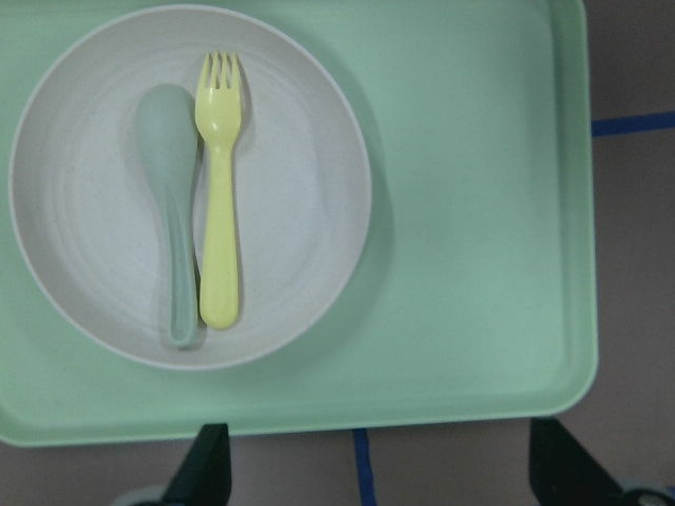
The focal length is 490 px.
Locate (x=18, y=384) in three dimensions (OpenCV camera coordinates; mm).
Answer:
(-192, 79, 295)

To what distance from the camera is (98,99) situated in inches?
10.87

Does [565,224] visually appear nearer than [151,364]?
No

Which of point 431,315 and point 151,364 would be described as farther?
point 431,315

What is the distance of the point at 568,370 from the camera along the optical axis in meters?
0.30

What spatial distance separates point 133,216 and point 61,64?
0.09m

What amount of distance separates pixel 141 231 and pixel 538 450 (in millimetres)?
239

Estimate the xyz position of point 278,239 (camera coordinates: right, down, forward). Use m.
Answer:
(-0.035, -0.008, 0.292)

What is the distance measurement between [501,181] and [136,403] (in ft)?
0.84

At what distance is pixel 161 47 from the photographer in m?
0.27

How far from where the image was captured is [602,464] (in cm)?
30.8

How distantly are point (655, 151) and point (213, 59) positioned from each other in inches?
10.44

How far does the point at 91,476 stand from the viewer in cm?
30.2

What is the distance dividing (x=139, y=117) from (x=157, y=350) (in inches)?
5.20

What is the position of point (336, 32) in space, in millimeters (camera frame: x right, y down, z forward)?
(0, -129, 288)

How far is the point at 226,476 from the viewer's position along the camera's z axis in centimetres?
14.1

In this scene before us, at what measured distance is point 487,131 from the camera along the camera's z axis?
0.29 m

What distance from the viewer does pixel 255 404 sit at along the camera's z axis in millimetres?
299

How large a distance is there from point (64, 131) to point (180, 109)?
0.221 feet

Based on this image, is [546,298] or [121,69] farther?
[546,298]

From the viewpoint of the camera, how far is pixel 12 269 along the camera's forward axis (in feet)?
0.96
